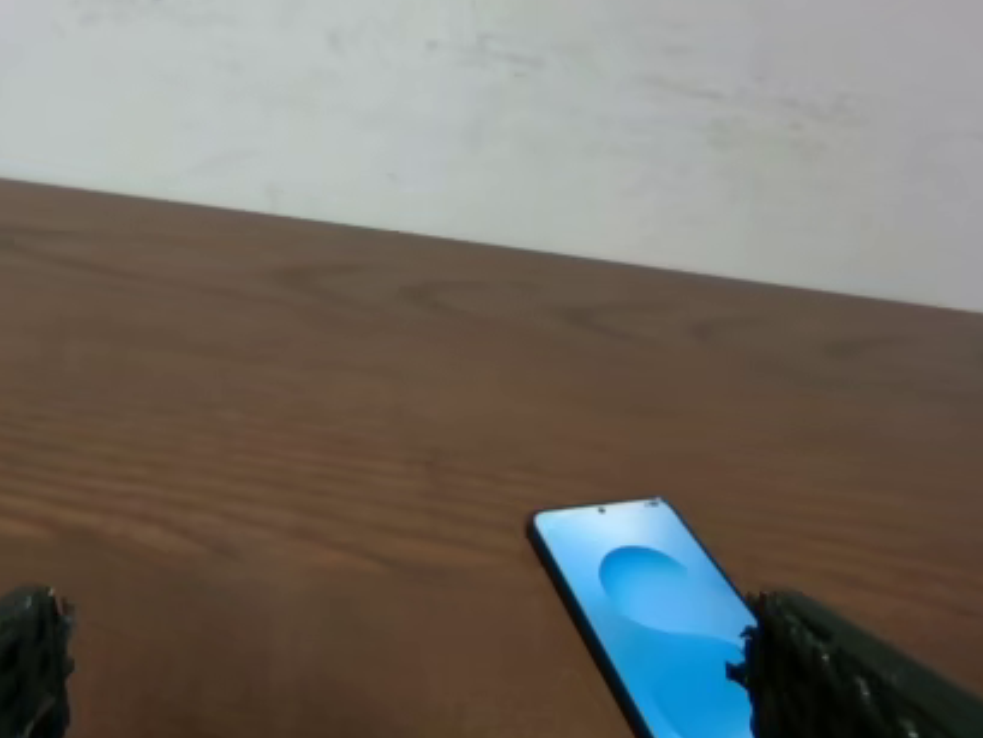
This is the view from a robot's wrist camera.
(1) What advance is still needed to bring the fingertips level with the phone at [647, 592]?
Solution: 0.175 m
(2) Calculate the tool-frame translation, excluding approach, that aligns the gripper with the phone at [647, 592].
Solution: 0.100 m right; 0.156 m down
